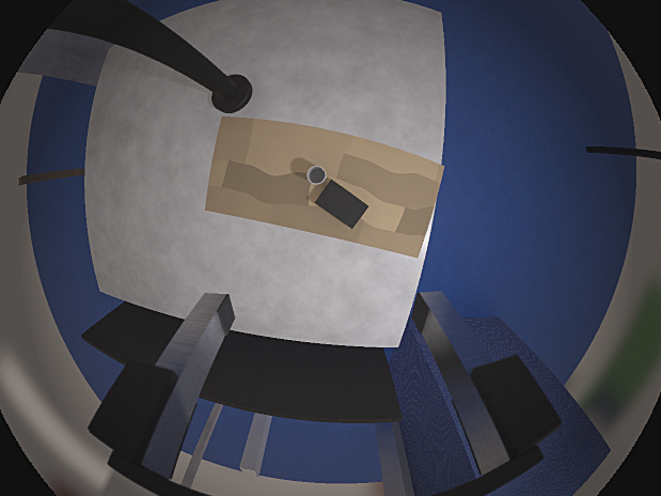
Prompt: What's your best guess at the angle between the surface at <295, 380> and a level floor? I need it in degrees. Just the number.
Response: 90

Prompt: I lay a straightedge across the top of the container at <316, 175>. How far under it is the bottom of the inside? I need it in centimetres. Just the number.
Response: 4.0

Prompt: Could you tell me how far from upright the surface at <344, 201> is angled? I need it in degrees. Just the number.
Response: 90

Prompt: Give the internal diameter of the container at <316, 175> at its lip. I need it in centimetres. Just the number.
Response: 3.1

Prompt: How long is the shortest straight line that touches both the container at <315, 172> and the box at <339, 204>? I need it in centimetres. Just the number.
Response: 0.9

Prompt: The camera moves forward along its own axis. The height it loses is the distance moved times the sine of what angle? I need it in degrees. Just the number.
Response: 74

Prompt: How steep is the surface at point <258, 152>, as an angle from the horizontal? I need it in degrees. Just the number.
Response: 0

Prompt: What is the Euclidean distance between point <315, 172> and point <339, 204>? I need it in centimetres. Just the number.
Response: 7.9

